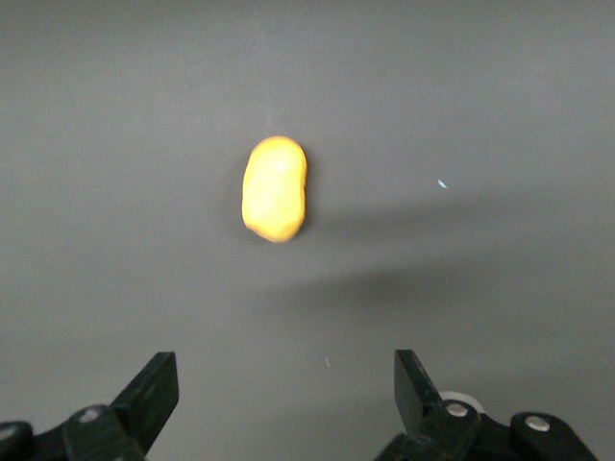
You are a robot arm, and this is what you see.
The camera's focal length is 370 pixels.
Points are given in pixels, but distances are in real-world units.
(1) If I drew a straight line from the spot at pixel [16, 419] to the spot at pixel [164, 109], how long would it be? Round it.
Solution: around 15 inches
(2) For this photo, is the spot at pixel [16, 419] or the spot at pixel [565, 107] closer to the camera?
Solution: the spot at pixel [565, 107]
(3) Checking: how far is the spot at pixel [326, 123] from my camera right now? Round it.
Solution: around 14 inches
